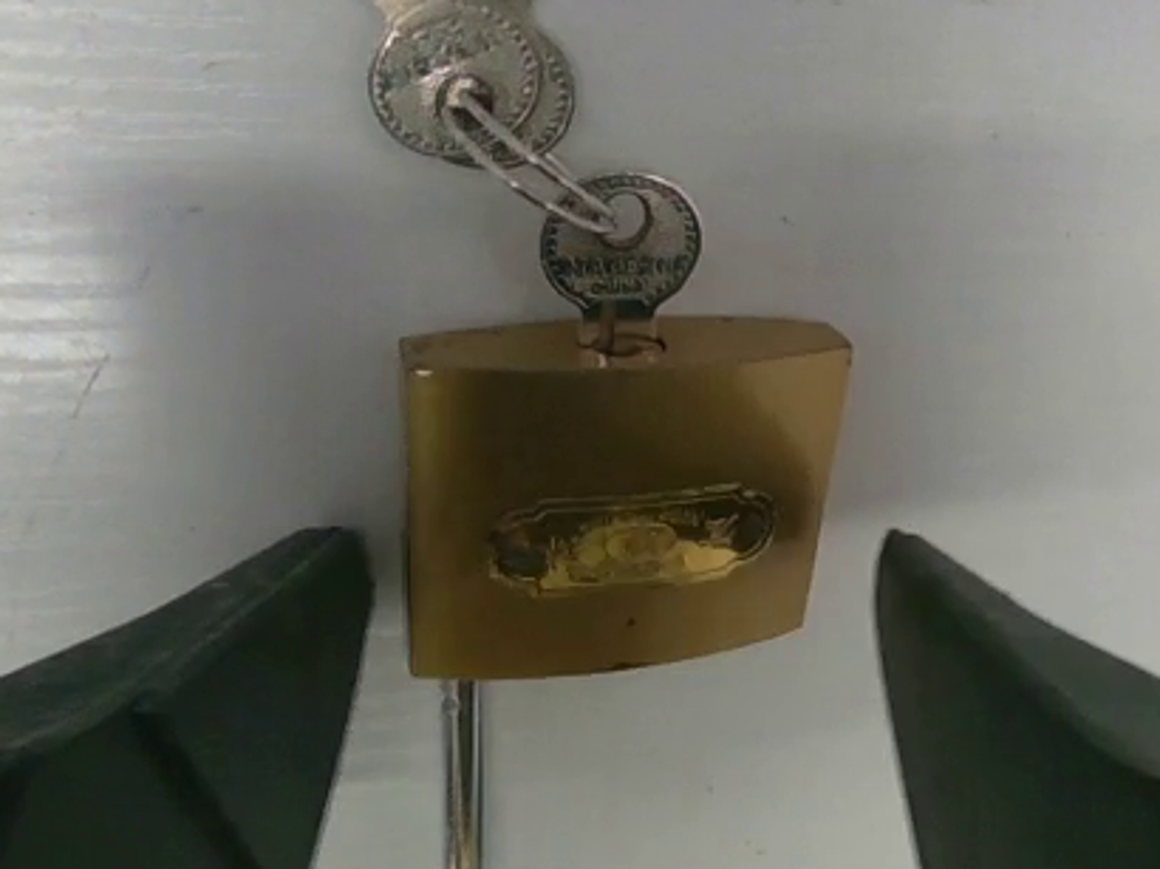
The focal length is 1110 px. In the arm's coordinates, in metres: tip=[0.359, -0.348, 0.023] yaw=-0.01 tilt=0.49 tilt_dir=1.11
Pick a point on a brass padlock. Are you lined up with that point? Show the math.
Brass padlock: at (615, 510)
Spot straight below the gripper: (614, 544)
Error right in the image ≈ -0.002 m
Error up in the image ≈ 0.011 m
Image right, in the arm's axes = (cos(yaw), sin(yaw)) = (cos(-0.01), sin(-0.01)) = (1.000, -0.010)
Image up, in the arm's axes = (-sin(yaw), cos(yaw)) = (0.010, 1.000)
Move = error right × image right + error up × image up = -0.002 × (1.000, -0.010) + 0.011 × (0.010, 1.000) = (-0.002, 0.011) m
Goal = tip + move = (0.359, -0.348) + (-0.002, 0.011) = (0.357, -0.337) m
Distance to move = √((-0.002)² + 0.011²) = 0.011 m
Lined up (within 0.02 m)? 0.011 < 0.02, so yes
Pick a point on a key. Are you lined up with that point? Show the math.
Key: at (445, 38)
Spot straight below the gripper: (614, 544)
Error right in the image ≈ -0.018 m
Error up in the image ≈ 0.065 m
Image right, in the arm's axes = (cos(yaw), sin(yaw)) = (cos(-0.01), sin(-0.01)) = (1.000, -0.010)
Image up, in the arm's axes = (-sin(yaw), cos(yaw)) = (0.010, 1.000)
Move = error right × image right + error up × image up = -0.018 × (1.000, -0.010) + 0.065 × (0.010, 1.000) = (-0.017, 0.065) m
Goal = tip + move = (0.359, -0.348) + (-0.017, 0.065) = (0.342, -0.283) m
Distance to move = √((-0.017)² + 0.065²) = 0.067 m
Lined up (within 0.02 m)? 0.067 ≥ 0.02, so no
